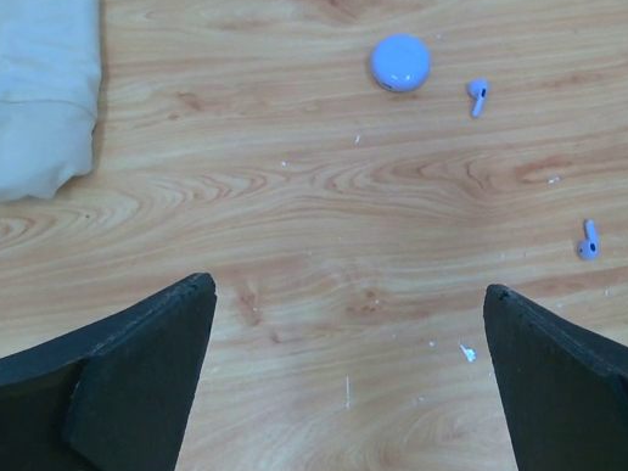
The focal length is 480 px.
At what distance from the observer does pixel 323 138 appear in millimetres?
397

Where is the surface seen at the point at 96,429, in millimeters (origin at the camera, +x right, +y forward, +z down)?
(-38, 86, 34)

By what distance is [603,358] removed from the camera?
8.4cm

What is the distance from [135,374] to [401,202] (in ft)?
0.997

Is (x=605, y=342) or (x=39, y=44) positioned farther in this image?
(x=39, y=44)

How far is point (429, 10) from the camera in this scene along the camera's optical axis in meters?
0.425

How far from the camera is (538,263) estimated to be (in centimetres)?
36.1

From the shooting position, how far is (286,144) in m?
0.397

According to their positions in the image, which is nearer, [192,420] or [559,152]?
[192,420]

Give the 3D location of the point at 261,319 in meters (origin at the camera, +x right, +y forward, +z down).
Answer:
(-0.039, 0.361, 0.063)

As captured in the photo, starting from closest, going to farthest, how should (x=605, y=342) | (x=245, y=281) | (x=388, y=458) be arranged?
(x=605, y=342) < (x=388, y=458) < (x=245, y=281)

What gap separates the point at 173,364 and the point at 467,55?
0.389m

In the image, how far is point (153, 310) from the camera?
0.114 meters

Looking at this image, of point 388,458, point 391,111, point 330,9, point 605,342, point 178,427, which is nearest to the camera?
point 605,342

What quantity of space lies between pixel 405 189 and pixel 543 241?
0.384 feet

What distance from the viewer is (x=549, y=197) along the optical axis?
374 mm

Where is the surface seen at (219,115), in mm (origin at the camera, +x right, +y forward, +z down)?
(-79, 407, -102)

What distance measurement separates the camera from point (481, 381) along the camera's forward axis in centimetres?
34.1

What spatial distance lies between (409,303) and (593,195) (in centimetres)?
17.9

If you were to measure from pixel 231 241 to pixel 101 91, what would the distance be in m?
0.178

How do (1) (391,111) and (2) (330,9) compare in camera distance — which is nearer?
(1) (391,111)

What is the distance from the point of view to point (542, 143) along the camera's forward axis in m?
0.387

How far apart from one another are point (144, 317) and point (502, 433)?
1.008 feet
